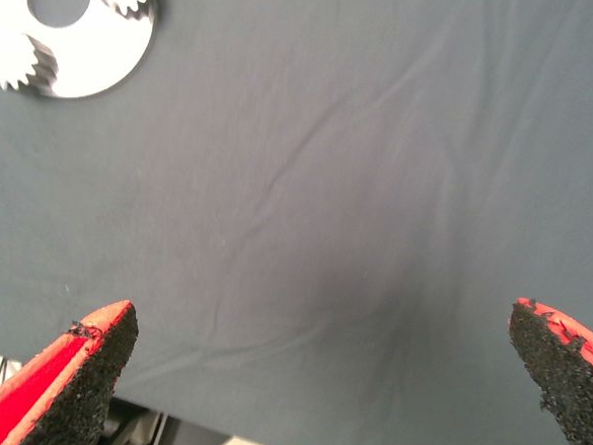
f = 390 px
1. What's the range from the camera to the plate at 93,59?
It's about 292 millimeters away.
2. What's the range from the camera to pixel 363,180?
It's about 314 millimeters away.
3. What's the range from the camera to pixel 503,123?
It's about 310 millimeters away.
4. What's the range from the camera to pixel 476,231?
It's about 321 millimeters away.
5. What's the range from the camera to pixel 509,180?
It's about 316 millimeters away.
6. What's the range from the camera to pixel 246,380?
It's about 337 millimeters away.
